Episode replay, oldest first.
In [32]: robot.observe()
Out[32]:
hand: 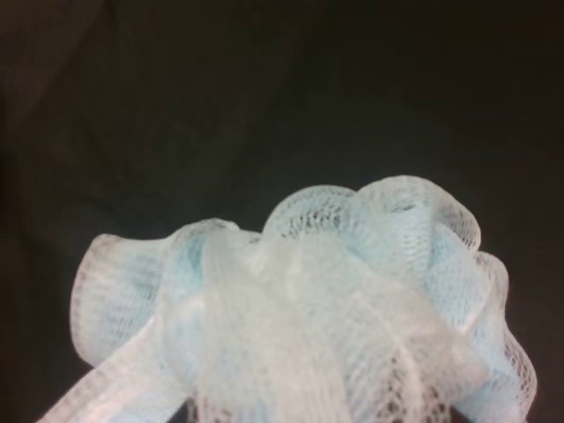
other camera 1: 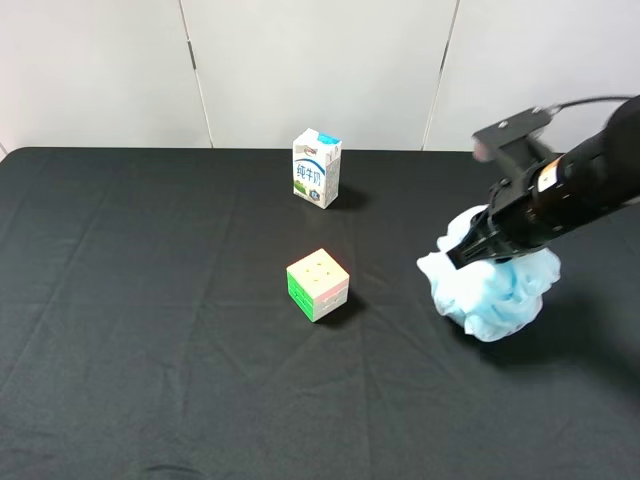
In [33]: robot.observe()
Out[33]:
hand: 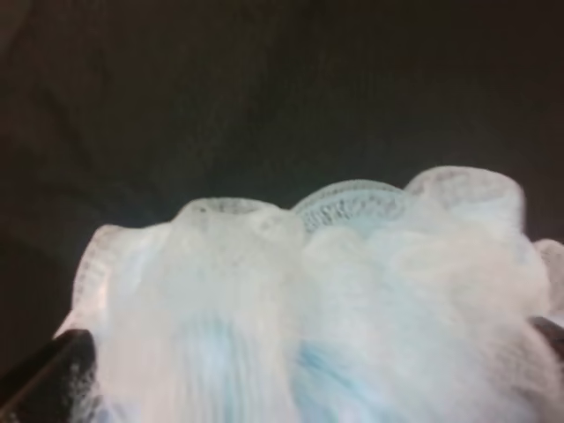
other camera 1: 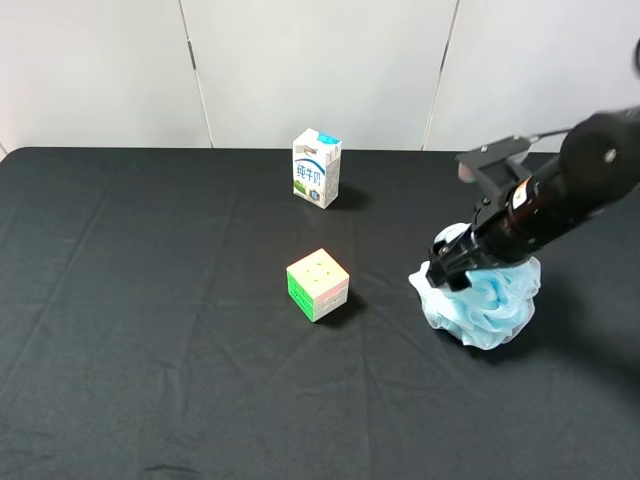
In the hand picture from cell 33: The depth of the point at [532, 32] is 0.205 m.
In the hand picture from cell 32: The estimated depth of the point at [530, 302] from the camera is 0.235 m.
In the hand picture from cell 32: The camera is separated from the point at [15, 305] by 0.216 m.
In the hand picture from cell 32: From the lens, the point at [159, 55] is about 0.234 m away.
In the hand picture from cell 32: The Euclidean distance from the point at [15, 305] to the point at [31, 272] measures 0.014 m.
